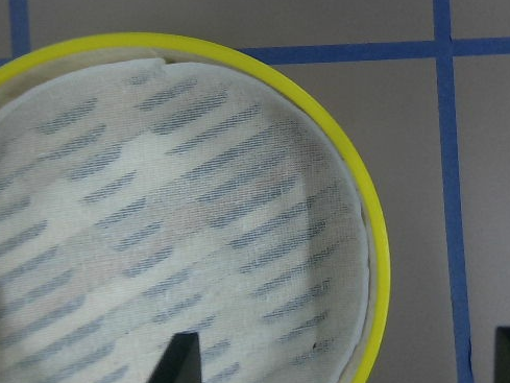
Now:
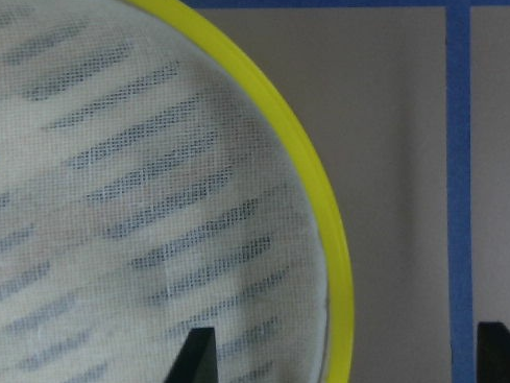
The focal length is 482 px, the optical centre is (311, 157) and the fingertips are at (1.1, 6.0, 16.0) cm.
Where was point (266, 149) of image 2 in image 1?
[322, 161]
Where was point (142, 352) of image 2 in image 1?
[239, 305]
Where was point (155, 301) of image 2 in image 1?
[248, 269]
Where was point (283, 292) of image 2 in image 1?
[335, 260]
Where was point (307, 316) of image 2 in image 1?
[353, 275]
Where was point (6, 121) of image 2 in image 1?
[143, 149]
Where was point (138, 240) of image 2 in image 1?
[235, 227]
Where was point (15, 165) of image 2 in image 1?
[149, 179]
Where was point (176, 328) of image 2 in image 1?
[263, 287]
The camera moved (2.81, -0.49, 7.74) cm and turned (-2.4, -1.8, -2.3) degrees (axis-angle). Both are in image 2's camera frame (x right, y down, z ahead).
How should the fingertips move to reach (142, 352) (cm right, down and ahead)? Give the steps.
Match in image 1: (239, 305)
Lens distortion: small
Corrected for the turn = (239, 305) rotated by (2.4, 1.8, 2.3) degrees = (250, 280)
Shift in x = 250 - 142 = 108 px
Pixels from centre = 250 - 311 = -61 px
Depth = (focal length × move right - pixels from centre × move ahead) / shift = (482 × 2.81 - (-61) × 7.74) / 108 = (1354.42 - (-472.14)) / 108 = 1826.56 / 108 = 16.9 cm
Right of the camera = (x - centre x) × depth / focal length = (142 - 311) × 16.9 / 482 = -5.9 cm
Down from the camera = (y - centre y) × depth / focal length = (352 - 157) × 16.9 / 482 = 6.8 cm
Offset = (right, down, depth) - fingertips = (-5.9, 6.8, 16.9) - (1.1, 6.0, 16.0) = (-7.0, 0.8, 0.9) cm
If I closed now, would that point be between the fingertips? no
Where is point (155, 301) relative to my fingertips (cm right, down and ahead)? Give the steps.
Match in image 1: (248, 269)
Lens distortion: small
Corrected for the turn = (248, 269) rotated by (2.4, 1.8, 2.3) degrees = (260, 245)
Shift in x = 260 - 155 = 105 px
Pixels from centre = 260 - 311 = -51 px
Depth = (focal length × move right - pixels from centre × move ahead) / shift = (482 × 2.81 - (-51) × 7.74) / 105 = (1354.42 - (-394.74)) / 105 = 1749.16 / 105 = 16.7 cm
Right of the camera = (x - centre x) × depth / focal length = (155 - 311) × 16.7 / 482 = -5.4 cm
Down from the camera = (y - centre y) × depth / focal length = (301 - 157) × 16.7 / 482 = 5.0 cm
Offset = (right, down, depth) - fingertips = (-5.4, 5.0, 16.7) - (1.1, 6.0, 16.0) = (-6.5, -1.0, 0.7) cm
If I closed now, would that point be between the fingertips? no
